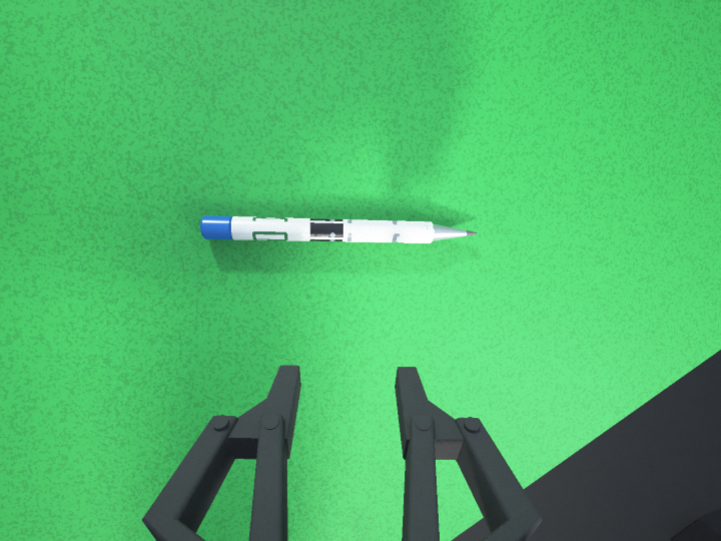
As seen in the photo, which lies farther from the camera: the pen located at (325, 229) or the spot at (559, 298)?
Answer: The spot at (559, 298)
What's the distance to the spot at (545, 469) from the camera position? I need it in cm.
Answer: 20.1 centimetres
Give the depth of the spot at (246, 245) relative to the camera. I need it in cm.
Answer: 16.1 centimetres
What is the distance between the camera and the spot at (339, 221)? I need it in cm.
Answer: 15.7 centimetres
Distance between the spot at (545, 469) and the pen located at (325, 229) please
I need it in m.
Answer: 0.186 metres
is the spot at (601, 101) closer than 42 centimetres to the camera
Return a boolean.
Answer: True
